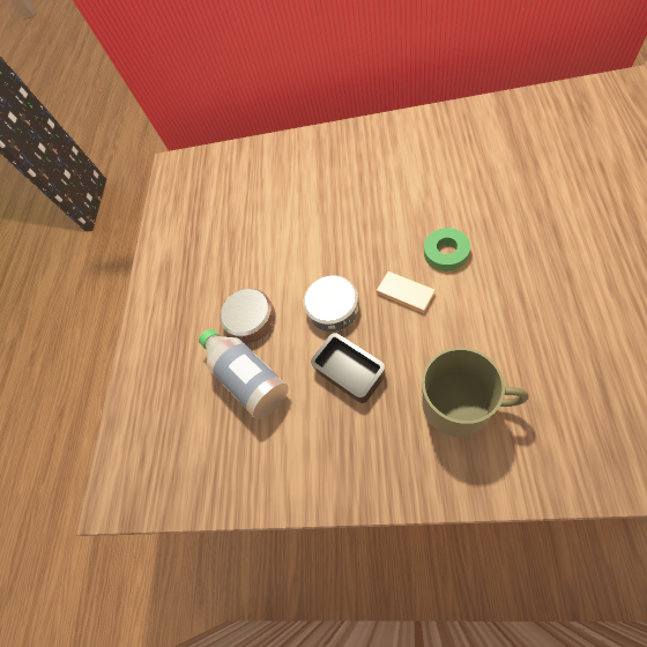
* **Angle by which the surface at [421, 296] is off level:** 0°
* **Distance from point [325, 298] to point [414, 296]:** 13.6 centimeters
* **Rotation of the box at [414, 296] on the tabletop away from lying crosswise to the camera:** 31°
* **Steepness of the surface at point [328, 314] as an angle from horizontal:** 2°
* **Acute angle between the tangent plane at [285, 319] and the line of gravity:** 90°
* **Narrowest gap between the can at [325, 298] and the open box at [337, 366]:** 1.6 centimeters
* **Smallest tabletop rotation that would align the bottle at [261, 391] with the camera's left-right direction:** 45°
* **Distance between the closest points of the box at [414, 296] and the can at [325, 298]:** 3.0 centimeters
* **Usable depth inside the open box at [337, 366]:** 2.4 centimeters
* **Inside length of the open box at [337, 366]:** 8.5 centimeters
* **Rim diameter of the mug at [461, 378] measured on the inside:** 8.7 centimeters
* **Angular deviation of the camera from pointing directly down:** 28°
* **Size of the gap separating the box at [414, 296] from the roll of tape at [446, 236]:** 4.1 centimeters
